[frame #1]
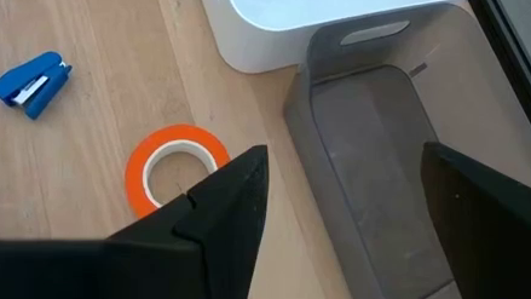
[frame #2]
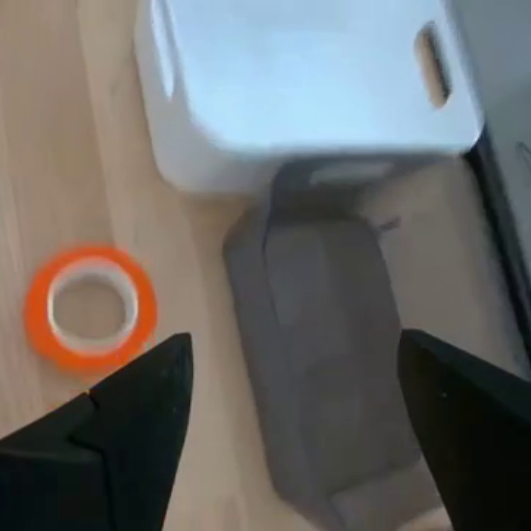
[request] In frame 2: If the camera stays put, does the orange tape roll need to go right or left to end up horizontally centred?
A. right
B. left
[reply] A. right
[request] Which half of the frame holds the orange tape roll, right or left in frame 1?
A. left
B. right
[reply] A. left
